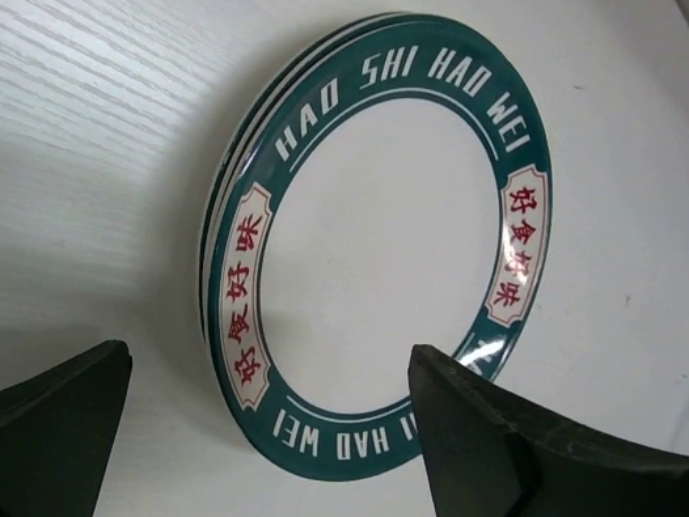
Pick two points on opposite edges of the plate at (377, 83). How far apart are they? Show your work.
Physical span ~ 18.1 cm
Edge pixels: (270, 458), (488, 40)
Apparent span = sqrt((488 - 270)**2 + (458 - 40)**2) = 471 px
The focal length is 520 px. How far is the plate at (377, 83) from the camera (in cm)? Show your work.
Depth = focal length * physical span / apparent span = 520 * 18.1 / 471 = 20.0 cm
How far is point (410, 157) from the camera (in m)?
0.22
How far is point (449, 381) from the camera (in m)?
0.11
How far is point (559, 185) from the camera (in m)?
0.30
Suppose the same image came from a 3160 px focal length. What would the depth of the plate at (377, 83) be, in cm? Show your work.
Depth = focal length * physical span / apparent span = 3160 * 18.1 / 471 = 121.4 cm
